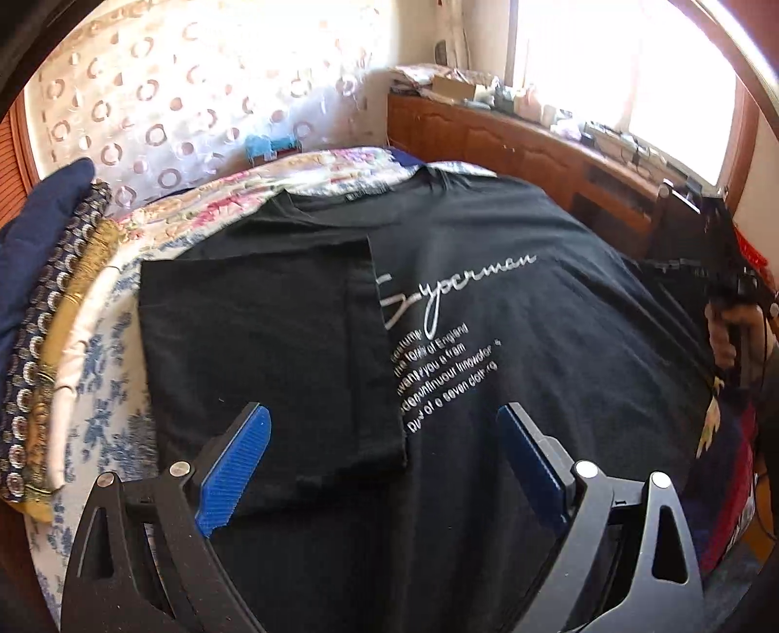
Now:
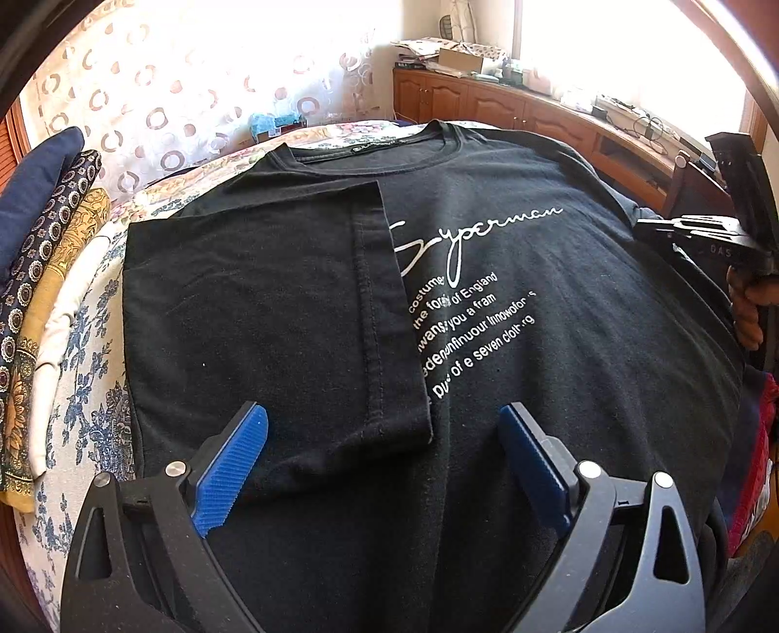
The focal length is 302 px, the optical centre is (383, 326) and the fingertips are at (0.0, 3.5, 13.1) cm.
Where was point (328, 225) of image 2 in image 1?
[323, 277]
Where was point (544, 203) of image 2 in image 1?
[519, 250]
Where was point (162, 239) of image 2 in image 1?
[176, 281]
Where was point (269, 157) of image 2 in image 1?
[270, 203]
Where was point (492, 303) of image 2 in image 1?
[462, 352]
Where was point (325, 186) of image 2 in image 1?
[321, 237]
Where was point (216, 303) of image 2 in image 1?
[227, 343]
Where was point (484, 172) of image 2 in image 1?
[466, 222]
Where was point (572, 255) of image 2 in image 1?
[539, 301]
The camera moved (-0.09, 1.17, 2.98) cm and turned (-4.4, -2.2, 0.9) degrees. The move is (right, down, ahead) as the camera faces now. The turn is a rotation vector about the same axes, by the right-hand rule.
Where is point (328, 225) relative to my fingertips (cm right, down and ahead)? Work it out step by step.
In image 1: (323, 277)
Lens distortion: too large to triangulate
Depth by eye ≈ 17.6 cm
Right of the camera ≈ -3.4 cm
Down from the camera ≈ -6.2 cm
Offset = (right, down, depth) − fingertips = (-3.4, -6.2, 17.6) − (0.0, 3.5, 13.1) = (-3.4, -9.7, 4.5) cm
Between the fingers? no
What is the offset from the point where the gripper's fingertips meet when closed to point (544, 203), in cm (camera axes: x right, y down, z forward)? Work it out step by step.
In image 1: (519, 250)
Lens distortion: too large to triangulate
Depth by eye ≈ 20.3 cm
Right of the camera ≈ 12.9 cm
Down from the camera ≈ -9.9 cm
Offset = (right, down, depth) − fingertips = (12.9, -9.9, 20.3) − (0.0, 3.5, 13.1) = (12.9, -13.4, 7.2) cm
Between the fingers? no
